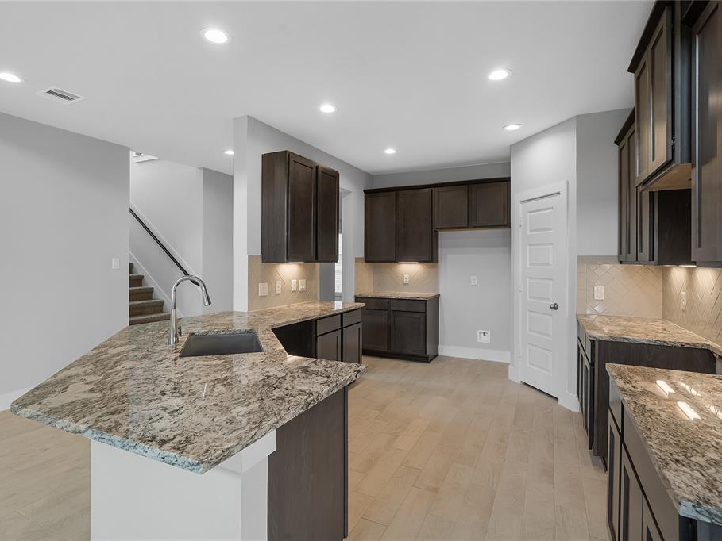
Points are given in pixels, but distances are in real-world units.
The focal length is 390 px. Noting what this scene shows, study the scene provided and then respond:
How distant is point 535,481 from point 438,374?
2330 millimetres

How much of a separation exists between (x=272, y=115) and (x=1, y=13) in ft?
6.09

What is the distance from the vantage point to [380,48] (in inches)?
97.6

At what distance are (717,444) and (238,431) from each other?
122cm

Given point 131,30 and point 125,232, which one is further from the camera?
point 125,232

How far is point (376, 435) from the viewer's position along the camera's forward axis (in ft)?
10.2

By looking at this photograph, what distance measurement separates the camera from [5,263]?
358 cm

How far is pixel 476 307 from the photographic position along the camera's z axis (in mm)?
5541

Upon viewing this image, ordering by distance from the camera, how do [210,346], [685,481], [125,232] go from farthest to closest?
[125,232]
[210,346]
[685,481]

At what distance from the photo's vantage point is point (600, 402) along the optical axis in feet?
8.30

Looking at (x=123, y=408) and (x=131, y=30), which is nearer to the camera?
(x=123, y=408)

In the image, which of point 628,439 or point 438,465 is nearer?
point 628,439

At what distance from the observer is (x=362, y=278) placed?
5.87 m

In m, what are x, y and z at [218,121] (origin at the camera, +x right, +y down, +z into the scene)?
(-1.39, -1.44, 3.79)

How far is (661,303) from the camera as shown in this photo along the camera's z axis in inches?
128

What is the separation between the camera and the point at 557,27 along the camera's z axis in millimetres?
2243

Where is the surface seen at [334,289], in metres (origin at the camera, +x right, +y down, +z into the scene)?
(-0.47, 0.35, 6.97)

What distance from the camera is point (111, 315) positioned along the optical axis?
446cm

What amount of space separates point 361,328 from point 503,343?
2.15 m

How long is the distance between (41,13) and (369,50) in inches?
71.9

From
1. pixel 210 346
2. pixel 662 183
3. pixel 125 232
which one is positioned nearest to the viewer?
pixel 662 183

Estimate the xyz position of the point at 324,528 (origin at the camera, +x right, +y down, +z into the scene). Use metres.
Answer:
(-0.15, 1.07, 1.61)

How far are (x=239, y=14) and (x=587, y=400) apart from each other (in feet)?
11.0
